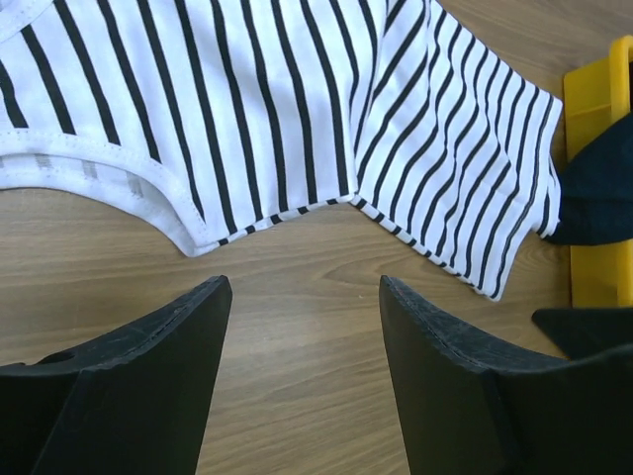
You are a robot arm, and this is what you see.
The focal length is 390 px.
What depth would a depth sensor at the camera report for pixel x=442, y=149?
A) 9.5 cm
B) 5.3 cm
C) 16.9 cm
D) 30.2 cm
D
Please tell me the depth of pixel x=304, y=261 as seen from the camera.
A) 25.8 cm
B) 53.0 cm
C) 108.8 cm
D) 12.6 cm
A
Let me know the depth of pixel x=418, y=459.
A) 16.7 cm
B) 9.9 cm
B
